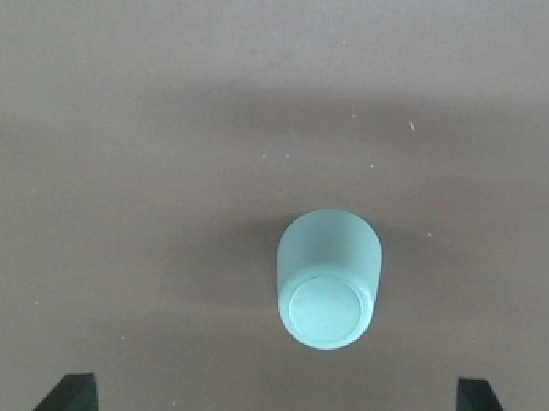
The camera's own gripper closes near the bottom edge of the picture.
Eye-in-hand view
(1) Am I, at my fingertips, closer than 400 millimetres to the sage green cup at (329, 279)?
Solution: Yes
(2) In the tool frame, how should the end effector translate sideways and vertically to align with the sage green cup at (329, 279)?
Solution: Right 16 millimetres; down 26 millimetres
